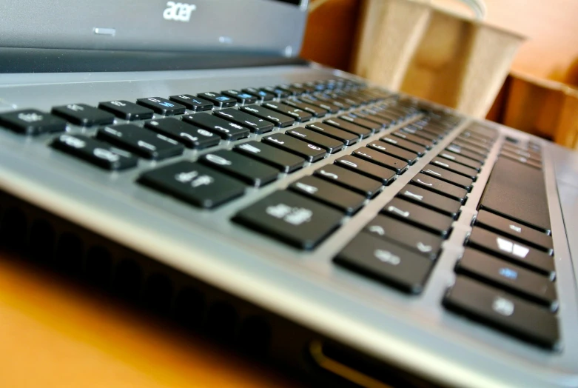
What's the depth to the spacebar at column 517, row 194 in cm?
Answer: That's 15.9 cm.
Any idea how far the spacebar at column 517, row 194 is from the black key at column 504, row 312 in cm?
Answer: Best guess: 6.7 cm.
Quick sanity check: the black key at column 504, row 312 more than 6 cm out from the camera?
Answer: Yes.
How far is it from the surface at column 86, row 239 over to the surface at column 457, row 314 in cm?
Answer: Just about 4.8 cm.
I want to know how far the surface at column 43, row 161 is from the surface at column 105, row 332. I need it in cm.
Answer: Looks like 2.4 cm.
